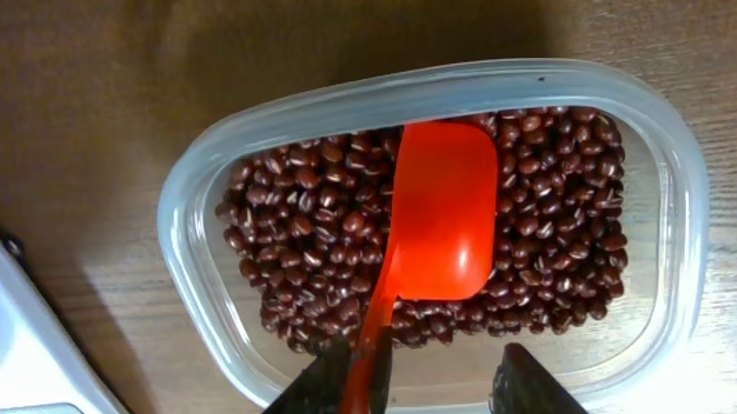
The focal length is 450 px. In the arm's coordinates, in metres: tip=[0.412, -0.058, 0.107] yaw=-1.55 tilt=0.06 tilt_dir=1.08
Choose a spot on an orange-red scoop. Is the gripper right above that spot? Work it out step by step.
Orange-red scoop: at (439, 250)
Where the gripper would land: (438, 257)
Error right in the picture ≈ 0.000 m
Error up in the picture ≈ 0.003 m
Picture right, in the arm's axes = (cos(yaw), sin(yaw)) = (cos(-1.55), sin(-1.55)) = (0.021, -1.000)
Picture up, in the arm's axes = (-sin(yaw), cos(yaw)) = (1.000, 0.021)
Move = error right · picture right + error up · picture up = 0.000 · (0.021, -1.000) + 0.003 · (1.000, 0.021) = (0.003, 0.000) m
Target = tip + move = (0.412, -0.058) + (0.003, 0.000) = (0.415, -0.058) m
Length of the move = √(0.003² + 0.000²) = 0.003 m
Lined up (within 0.02 m)? 0.003 < 0.02, so yes
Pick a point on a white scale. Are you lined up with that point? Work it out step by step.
White scale: at (58, 409)
Where the gripper would land: (438, 257)
Error right in the picture ≈ -0.218 m
Error up in the picture ≈ -0.141 m
Picture right, in the arm's axes = (cos(yaw), sin(yaw)) = (cos(-1.55), sin(-1.55)) = (0.021, -1.000)
Picture up, in the arm's axes = (-sin(yaw), cos(yaw)) = (1.000, 0.021)
Move = error right · picture right + error up · picture up = -0.218 · (0.021, -1.000) + (-0.141) · (1.000, 0.021) = (-0.146, 0.215) m
Target = tip + move = (0.412, -0.058) + (-0.146, 0.215) = (0.266, 0.157) m
Length of the move = √((-0.146)² + 0.215²) = 0.260 m
Lined up (within 0.02 m)? 0.260 ≥ 0.02, so no
